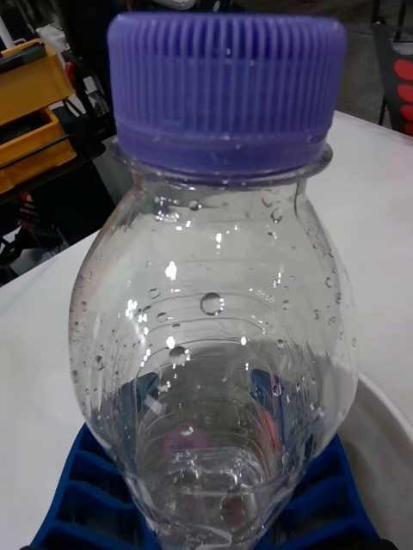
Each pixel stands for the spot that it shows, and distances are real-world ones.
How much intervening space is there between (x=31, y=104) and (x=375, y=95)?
7.954 feet

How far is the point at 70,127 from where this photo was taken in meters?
1.10

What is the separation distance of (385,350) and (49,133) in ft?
3.24

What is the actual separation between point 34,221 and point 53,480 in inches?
51.61

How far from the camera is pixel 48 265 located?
71.8cm

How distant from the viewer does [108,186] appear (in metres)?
1.29

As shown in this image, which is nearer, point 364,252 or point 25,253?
point 364,252

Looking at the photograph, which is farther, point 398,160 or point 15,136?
point 15,136

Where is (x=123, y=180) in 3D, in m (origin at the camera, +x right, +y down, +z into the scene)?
(-0.306, -0.376, 1.300)

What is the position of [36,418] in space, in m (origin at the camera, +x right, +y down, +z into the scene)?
(-0.251, 0.212, 0.505)

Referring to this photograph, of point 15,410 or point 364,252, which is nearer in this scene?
point 15,410

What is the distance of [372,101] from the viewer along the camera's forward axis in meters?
2.39

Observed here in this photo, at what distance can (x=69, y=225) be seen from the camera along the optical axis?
4.203 feet

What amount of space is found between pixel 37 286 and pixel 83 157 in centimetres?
52.5

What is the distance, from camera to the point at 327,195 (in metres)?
0.69

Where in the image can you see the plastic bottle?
[214,345]

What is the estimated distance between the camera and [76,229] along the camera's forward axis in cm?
130.3

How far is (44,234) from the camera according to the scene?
1584 mm
